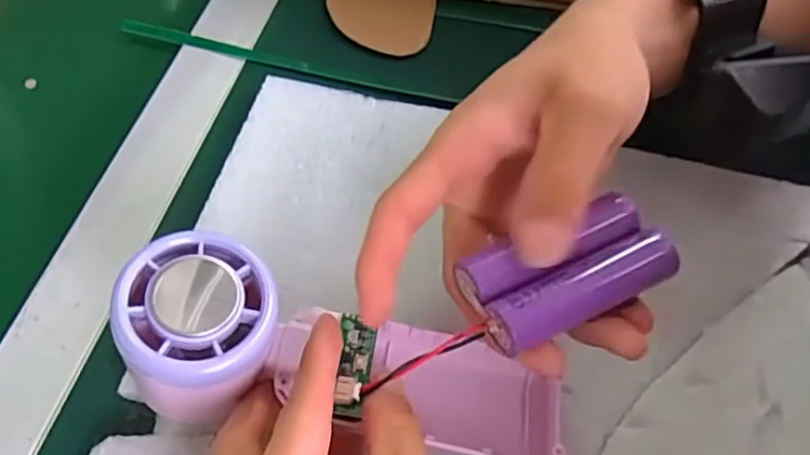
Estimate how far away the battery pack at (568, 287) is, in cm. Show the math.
Endpoints: (486, 337), (674, 246)
Actual span ~ 6.9 cm
Span in pixels = sqrt((674 - 486)**2 + (337 - 246)**2) = 209 px
Focal length ~ 650 px
Depth = focal length * actual span / span in pixels = 650 * 6.9 / 209 = 21.5 cm
